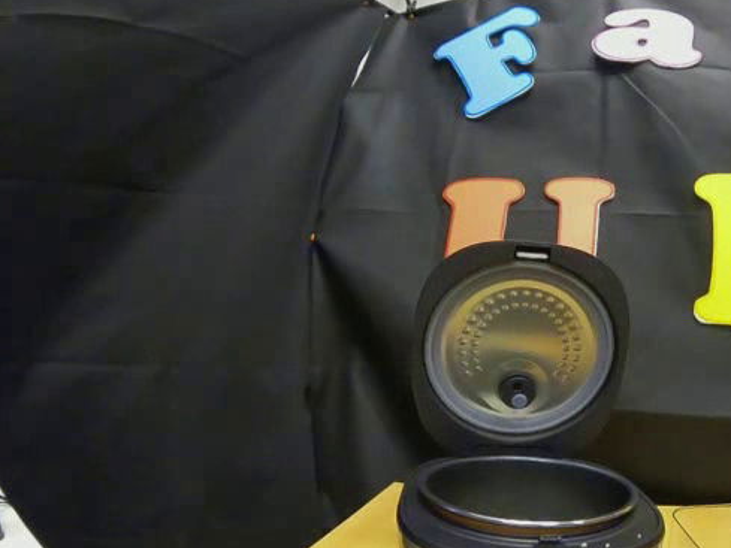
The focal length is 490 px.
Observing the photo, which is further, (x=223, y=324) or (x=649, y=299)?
(x=223, y=324)

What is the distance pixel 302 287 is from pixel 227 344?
197 mm

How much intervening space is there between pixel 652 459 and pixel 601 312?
0.411 m

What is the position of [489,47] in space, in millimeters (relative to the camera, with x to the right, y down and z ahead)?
(211, -583, 922)

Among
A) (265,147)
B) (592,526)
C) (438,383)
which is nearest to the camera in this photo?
(592,526)

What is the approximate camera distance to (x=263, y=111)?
3.124ft

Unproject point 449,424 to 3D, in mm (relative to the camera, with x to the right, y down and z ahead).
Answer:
(80, 170, 445)

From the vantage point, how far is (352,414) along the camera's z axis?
0.889 metres

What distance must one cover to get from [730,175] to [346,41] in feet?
3.019

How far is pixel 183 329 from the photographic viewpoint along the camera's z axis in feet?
2.726

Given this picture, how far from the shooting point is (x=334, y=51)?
3.423 feet

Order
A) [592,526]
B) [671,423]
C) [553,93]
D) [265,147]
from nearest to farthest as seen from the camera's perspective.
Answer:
[592,526] → [671,423] → [553,93] → [265,147]

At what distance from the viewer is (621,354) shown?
1.324ft

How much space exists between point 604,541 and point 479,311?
26.9 cm

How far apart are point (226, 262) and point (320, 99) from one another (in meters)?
0.458

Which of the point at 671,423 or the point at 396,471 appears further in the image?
the point at 396,471

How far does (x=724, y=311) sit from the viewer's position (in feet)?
1.868

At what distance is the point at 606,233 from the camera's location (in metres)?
0.707

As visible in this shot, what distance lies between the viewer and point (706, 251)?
1.976ft

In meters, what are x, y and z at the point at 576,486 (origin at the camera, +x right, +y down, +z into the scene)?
(0.186, 0.221, 0.360)

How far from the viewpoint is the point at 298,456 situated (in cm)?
88.8

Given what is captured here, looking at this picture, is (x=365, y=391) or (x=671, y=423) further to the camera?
(x=365, y=391)

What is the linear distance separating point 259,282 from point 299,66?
55.8 centimetres
